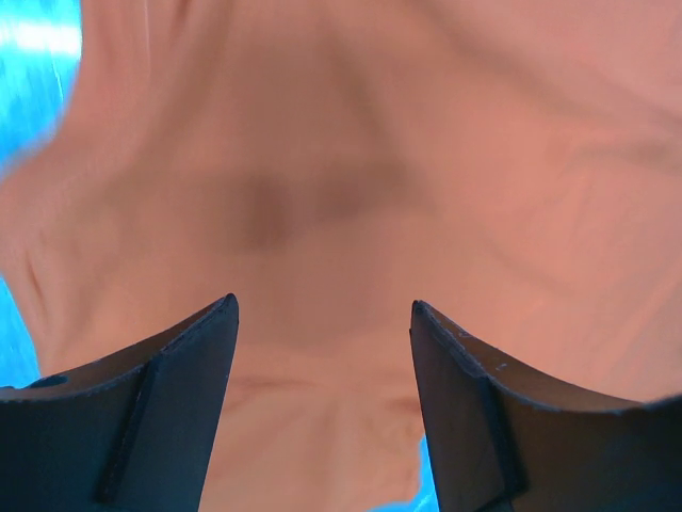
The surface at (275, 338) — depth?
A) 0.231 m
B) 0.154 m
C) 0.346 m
A
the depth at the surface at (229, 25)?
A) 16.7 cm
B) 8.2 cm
A
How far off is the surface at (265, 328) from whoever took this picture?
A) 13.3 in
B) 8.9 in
B
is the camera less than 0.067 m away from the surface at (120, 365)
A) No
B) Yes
A
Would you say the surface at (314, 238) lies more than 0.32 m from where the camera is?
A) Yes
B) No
B
